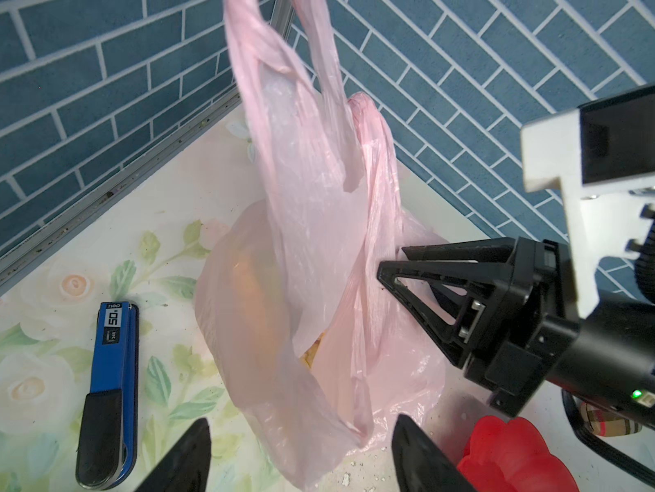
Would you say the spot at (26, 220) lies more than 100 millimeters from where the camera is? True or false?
True

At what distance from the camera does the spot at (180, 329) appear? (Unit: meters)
0.300 meters

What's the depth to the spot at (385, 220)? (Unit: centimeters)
19.6 centimeters

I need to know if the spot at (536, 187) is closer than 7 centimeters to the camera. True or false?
False

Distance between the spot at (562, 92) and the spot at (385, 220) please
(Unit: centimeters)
51.2 centimeters

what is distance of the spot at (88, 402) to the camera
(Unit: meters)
0.207 meters

